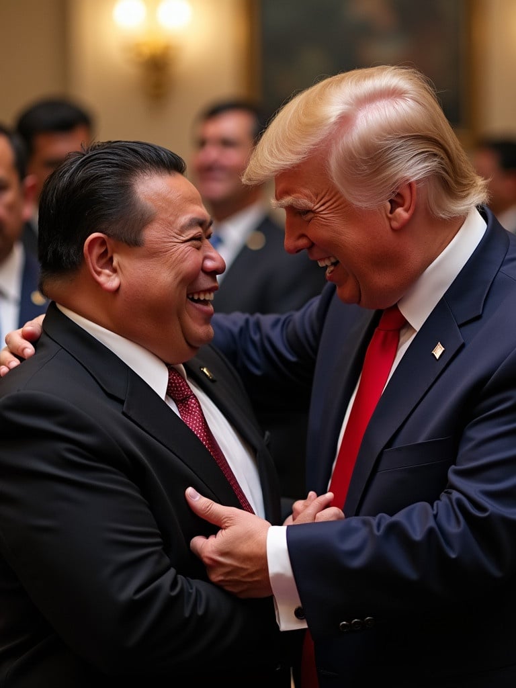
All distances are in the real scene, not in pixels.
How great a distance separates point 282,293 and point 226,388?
151cm

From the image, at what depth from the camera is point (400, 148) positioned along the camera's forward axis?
2.15m

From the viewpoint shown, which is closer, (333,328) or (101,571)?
(101,571)

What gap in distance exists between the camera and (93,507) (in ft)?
6.01

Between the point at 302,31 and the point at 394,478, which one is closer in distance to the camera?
the point at 394,478

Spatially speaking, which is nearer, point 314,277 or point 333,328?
point 333,328

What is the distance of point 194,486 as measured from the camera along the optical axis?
2.05 metres

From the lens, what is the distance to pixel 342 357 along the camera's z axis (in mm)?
2518

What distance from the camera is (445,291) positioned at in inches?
86.5

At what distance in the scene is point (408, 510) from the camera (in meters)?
1.95

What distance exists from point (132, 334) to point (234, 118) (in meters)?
3.09

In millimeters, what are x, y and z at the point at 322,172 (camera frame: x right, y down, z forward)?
(151, -403, 2191)

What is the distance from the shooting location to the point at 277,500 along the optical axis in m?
2.39

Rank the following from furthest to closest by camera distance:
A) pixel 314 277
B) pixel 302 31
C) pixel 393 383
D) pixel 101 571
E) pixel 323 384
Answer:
pixel 302 31 > pixel 314 277 > pixel 323 384 > pixel 393 383 > pixel 101 571

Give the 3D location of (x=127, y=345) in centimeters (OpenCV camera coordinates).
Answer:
(-30, 0, 214)

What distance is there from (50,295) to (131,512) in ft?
1.93

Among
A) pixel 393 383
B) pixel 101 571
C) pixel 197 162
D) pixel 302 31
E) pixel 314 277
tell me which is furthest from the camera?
pixel 302 31

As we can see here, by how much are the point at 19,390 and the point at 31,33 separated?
20.5 ft

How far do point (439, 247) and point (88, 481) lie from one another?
38.9 inches

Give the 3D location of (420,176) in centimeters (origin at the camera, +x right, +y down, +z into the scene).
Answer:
(38, -39, 215)

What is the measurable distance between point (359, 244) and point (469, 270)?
261mm

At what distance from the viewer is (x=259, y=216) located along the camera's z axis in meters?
4.52

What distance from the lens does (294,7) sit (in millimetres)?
7230
